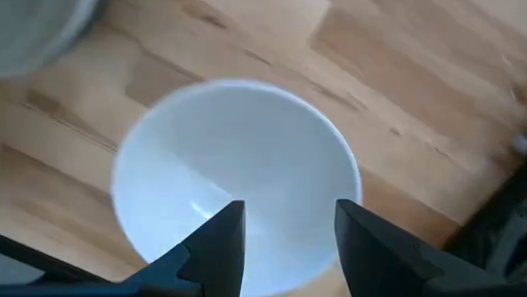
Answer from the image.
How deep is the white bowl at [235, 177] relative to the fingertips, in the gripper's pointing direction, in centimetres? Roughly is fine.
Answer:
approx. 14 centimetres
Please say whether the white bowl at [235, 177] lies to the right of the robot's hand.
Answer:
no
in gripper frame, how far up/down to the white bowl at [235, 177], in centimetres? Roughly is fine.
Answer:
5 centimetres down
